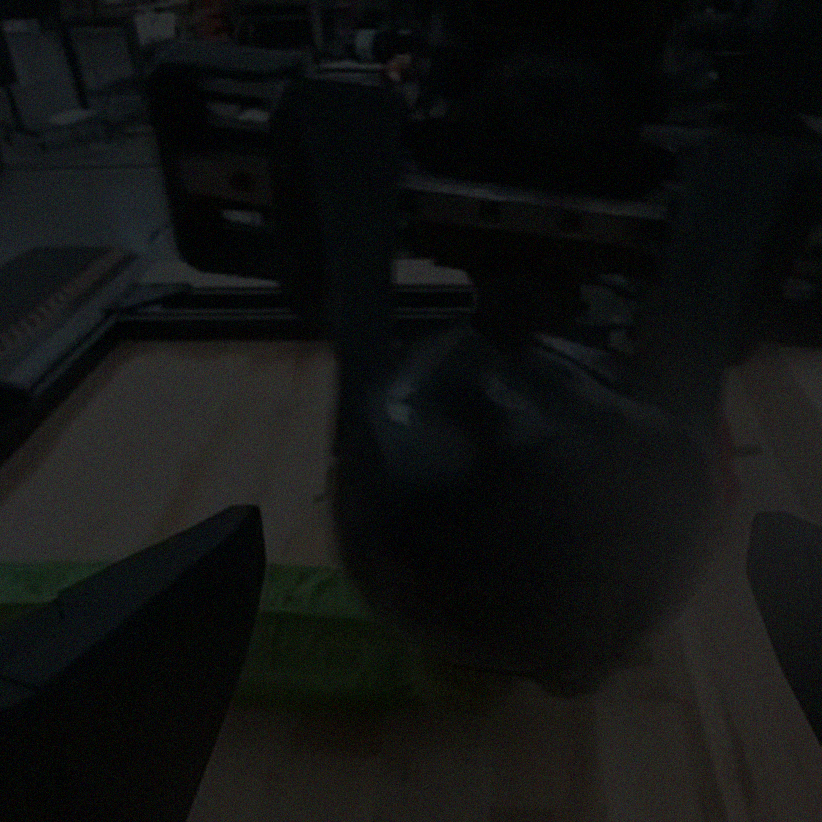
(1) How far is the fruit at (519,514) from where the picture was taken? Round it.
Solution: From the viewpoint of this photo, the fruit at (519,514) is 10 cm away.
